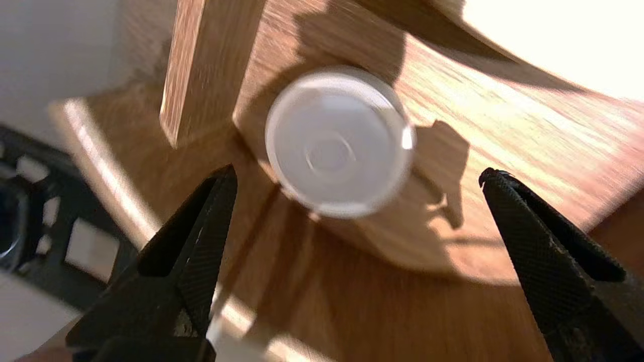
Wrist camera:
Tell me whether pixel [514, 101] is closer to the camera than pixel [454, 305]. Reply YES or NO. YES.
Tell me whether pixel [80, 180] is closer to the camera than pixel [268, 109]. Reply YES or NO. NO.
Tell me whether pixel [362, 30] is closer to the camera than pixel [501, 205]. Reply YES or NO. NO.
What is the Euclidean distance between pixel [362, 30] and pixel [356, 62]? 1.9 cm.
